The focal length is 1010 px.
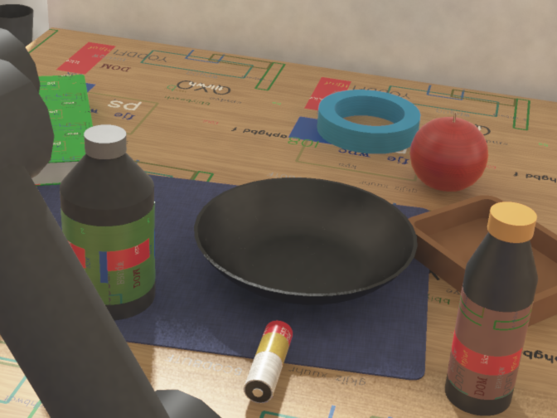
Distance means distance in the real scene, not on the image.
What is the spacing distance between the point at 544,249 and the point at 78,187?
41.0cm

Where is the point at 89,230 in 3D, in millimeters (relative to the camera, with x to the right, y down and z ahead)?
(-137, 16, 735)

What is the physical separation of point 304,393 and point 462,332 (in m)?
0.121

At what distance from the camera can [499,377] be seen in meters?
0.688

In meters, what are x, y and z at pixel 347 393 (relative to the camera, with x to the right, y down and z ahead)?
(0.049, 0.132, 0.718)

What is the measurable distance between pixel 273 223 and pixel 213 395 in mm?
220

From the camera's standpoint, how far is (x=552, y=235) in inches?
34.38

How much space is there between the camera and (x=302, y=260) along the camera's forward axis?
0.853 metres

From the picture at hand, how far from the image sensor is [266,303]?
80.5 centimetres

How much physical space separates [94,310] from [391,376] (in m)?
0.341

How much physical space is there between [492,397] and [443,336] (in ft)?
0.307

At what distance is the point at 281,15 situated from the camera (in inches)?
48.66

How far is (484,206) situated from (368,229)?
12.3cm

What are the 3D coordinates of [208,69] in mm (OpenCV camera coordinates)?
(-84, -168, 1213)

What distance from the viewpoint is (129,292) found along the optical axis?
76.8cm

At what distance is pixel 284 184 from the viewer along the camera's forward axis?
905 mm

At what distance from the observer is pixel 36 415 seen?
2.244ft

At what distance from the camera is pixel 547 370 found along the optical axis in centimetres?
75.2
